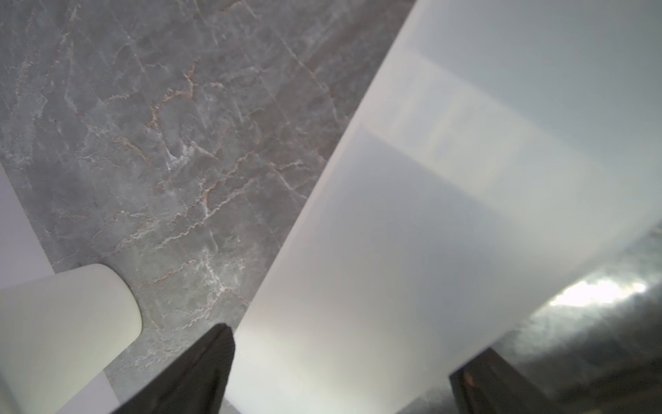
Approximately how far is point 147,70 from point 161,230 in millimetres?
86

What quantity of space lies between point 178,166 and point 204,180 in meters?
0.019

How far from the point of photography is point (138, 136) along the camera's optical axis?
13.2 cm

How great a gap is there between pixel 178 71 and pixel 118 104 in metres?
0.052

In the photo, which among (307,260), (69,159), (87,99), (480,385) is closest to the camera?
(480,385)

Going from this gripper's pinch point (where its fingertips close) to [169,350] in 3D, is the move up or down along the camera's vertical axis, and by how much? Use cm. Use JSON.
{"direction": "down", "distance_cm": 5.7}

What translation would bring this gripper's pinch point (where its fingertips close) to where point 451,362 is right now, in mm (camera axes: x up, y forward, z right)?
(-12, 2, 50)

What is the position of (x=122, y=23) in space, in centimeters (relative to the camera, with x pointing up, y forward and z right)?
(8.4, 11.5, -10.5)

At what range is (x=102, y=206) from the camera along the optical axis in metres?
0.163

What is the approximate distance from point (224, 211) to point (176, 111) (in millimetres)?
53

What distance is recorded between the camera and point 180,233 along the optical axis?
14.1 centimetres

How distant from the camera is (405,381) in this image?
109 millimetres

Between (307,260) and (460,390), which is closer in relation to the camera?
(460,390)

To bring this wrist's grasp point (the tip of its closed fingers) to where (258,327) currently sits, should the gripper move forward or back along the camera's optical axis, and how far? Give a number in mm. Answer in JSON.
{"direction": "forward", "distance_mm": 40}

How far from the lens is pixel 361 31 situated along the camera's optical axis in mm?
80

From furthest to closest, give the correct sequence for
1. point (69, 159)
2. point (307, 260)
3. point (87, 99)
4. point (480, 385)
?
point (69, 159) → point (87, 99) → point (307, 260) → point (480, 385)

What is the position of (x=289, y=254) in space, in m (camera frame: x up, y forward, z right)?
(-0.023, 0.113, -0.021)

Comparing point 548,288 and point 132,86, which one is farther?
point 132,86

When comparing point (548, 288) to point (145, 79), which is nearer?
point (548, 288)

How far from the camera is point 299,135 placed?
97 millimetres

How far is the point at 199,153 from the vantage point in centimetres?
11.9

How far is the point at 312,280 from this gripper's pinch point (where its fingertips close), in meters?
0.025

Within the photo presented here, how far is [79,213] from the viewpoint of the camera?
177 millimetres

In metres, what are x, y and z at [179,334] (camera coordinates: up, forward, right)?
(-0.090, 0.172, -0.113)

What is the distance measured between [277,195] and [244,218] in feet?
0.080

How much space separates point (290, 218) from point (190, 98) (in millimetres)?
73

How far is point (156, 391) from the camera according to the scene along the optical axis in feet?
0.203
